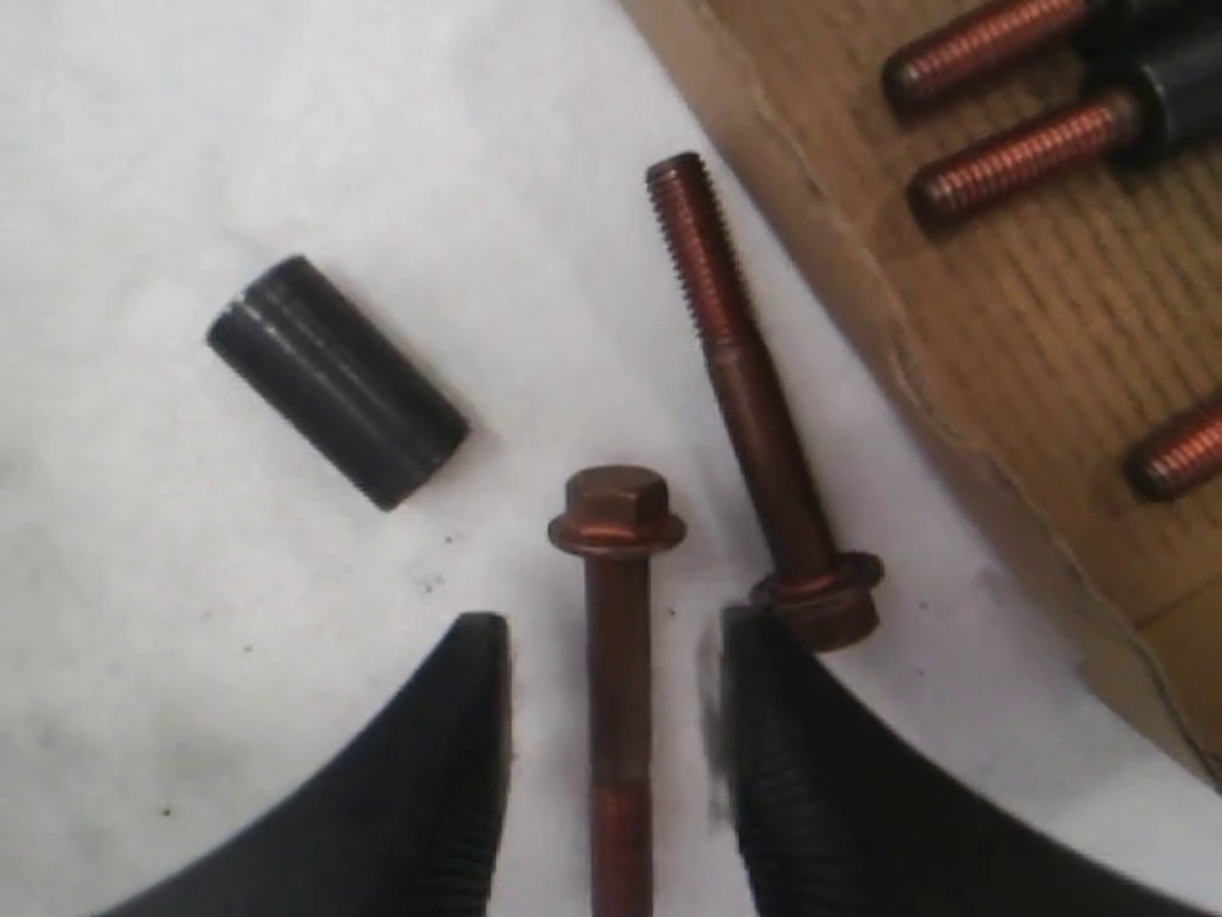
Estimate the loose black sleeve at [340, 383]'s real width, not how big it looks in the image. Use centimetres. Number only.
1.7
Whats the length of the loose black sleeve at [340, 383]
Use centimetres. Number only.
3.4
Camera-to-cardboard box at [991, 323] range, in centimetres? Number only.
14.5
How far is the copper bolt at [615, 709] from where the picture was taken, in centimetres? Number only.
13.8
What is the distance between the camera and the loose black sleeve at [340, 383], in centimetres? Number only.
12.5
